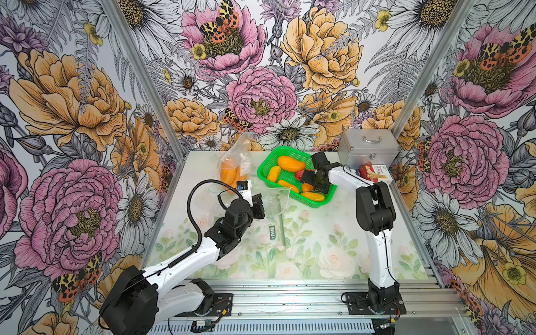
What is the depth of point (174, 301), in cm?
53.6
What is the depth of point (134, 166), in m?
0.86
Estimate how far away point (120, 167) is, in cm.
78.2
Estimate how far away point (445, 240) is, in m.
0.83
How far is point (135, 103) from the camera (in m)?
0.87
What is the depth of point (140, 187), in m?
0.90
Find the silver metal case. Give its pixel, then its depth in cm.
(379, 146), 107.7 cm
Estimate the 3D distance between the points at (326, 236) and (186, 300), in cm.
58.4
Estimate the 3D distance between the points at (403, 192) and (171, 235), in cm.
114.6
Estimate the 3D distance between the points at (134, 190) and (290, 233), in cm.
67.0
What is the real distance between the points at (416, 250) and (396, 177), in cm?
41.4
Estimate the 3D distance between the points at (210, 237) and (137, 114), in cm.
64.8
